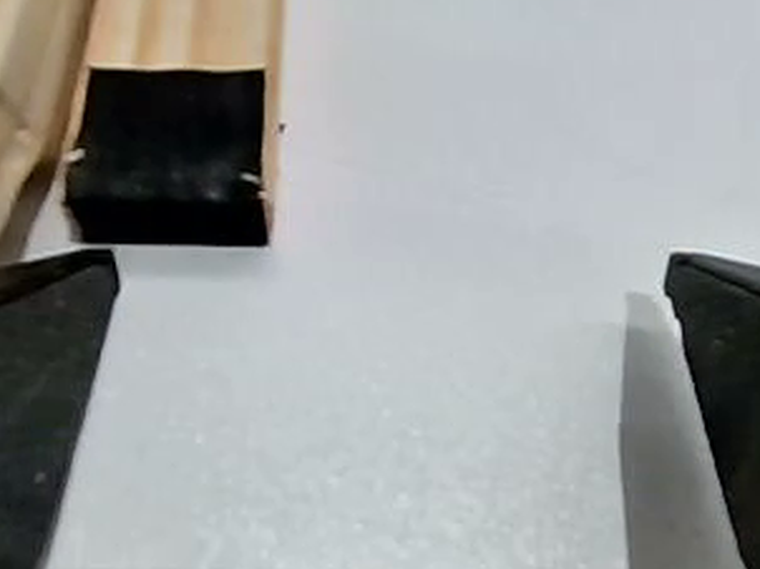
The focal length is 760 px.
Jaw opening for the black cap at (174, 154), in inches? ~1.0 inches
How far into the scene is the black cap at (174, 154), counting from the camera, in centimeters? ~10.2 centimeters
